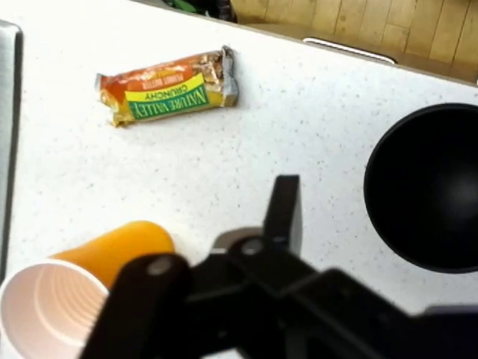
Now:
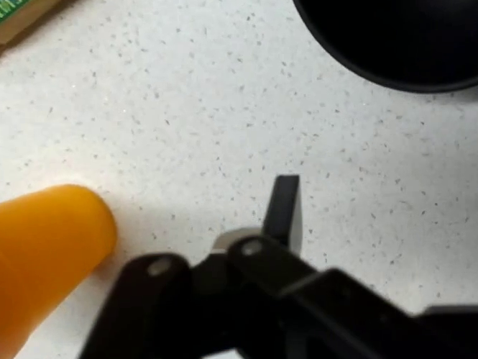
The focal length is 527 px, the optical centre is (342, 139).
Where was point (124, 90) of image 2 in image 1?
[216, 177]
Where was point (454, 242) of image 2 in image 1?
hidden
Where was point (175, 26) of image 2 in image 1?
[267, 150]
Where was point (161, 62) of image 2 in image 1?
[249, 168]
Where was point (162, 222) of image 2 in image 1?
hidden
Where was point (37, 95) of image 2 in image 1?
[150, 157]
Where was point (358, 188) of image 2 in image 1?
hidden
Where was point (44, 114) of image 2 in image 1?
[151, 171]
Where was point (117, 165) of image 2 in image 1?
[192, 222]
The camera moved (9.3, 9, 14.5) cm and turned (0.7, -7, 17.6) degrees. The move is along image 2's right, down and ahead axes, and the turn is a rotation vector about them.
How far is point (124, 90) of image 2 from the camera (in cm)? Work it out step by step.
In image 1: (216, 177)
Lens distortion: small
With the camera's turn undone = (216, 177) rotated by (-0.7, 7, -17.6) degrees = (299, 209)
Parallax in x = 299 − 124 = 175 px
Pixels from centre = 299 − 342 = -43 px
Depth = (focal length × move right − pixels from centre × move ahead) / parallax = (527 × 9.3 − (-43) × 14.5) / 175 = (4901.1 − (-623.5)) / 175 = 5524.6 / 175 = 31.6 cm
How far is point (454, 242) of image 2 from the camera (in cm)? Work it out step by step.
In image 1: hidden, so can't triangulate
Depth ≈ 29.8 cm
